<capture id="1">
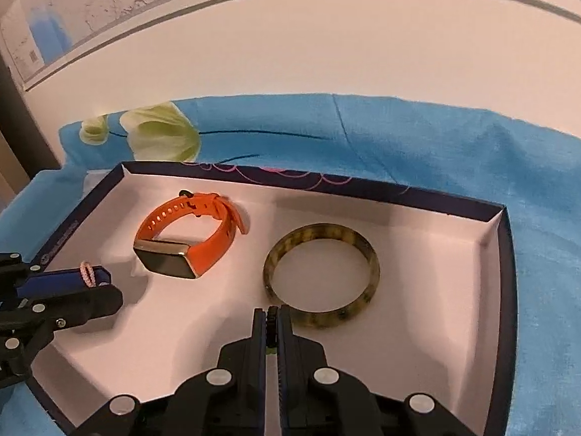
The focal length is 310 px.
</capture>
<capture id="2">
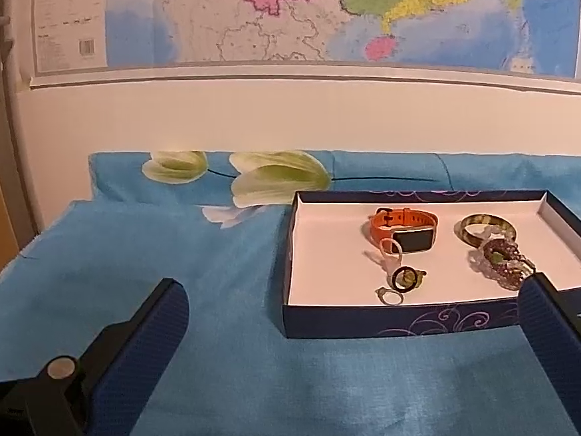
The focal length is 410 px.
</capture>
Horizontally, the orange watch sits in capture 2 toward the right.
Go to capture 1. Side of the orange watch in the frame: left.
